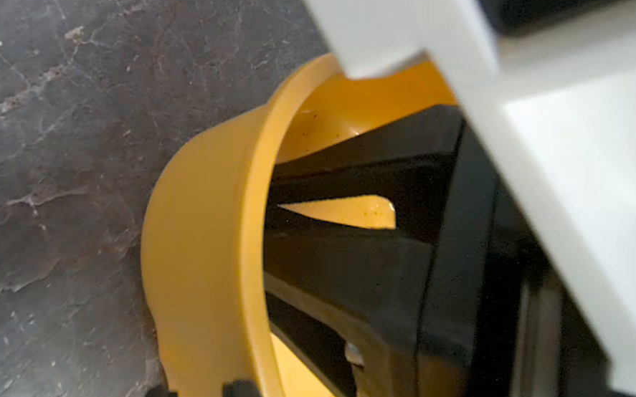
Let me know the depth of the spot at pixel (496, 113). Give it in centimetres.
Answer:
7.3 cm
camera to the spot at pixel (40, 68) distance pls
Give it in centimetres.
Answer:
12.4 cm
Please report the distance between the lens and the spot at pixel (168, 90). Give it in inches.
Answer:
6.3 in
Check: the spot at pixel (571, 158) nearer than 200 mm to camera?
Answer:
Yep
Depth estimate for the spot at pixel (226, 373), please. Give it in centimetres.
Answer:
12.2 cm
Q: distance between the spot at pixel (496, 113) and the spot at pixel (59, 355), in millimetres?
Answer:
122 mm
